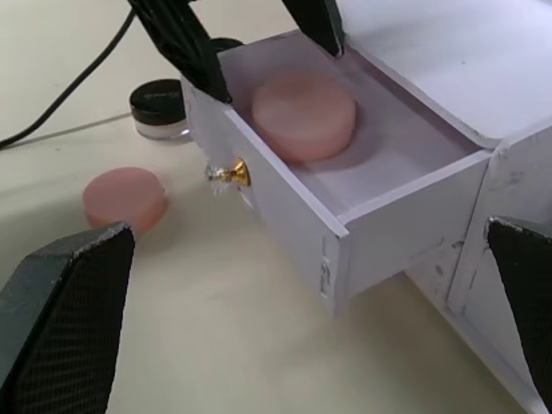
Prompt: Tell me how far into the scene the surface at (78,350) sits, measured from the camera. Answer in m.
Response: 0.073 m

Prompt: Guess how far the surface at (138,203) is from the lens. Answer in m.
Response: 0.343 m

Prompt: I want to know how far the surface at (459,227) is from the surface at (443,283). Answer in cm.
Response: 5.2 cm

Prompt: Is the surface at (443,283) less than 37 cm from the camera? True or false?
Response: True

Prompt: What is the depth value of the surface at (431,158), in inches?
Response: 10.0 in

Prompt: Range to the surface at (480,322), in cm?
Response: 26.1 cm

